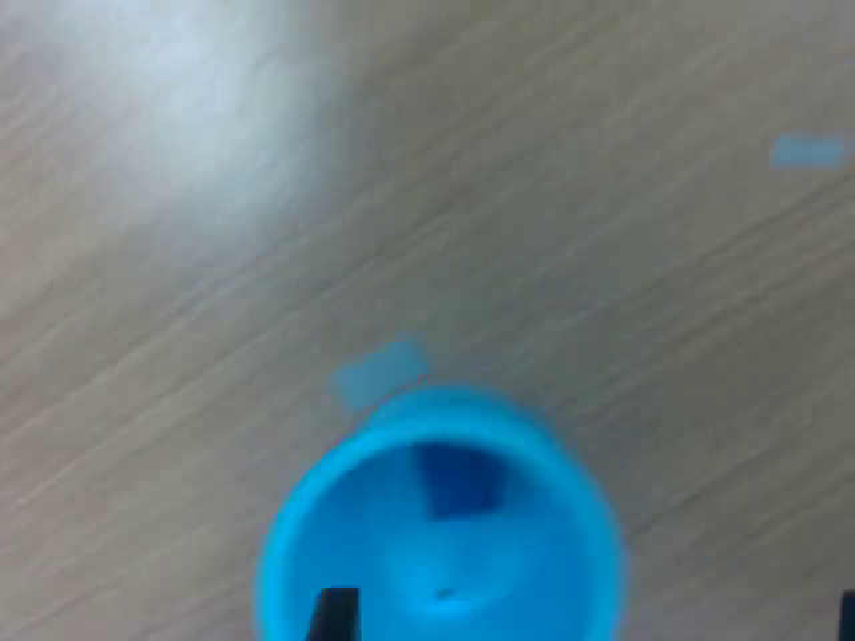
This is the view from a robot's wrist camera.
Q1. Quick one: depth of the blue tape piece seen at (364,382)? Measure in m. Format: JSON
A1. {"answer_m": 0.295}

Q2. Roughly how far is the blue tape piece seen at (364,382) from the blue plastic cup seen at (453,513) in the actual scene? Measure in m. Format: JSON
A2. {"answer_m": 0.057}

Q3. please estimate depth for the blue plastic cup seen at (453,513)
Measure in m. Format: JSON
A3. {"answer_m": 0.296}

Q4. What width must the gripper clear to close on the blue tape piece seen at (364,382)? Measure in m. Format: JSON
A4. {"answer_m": 0.016}

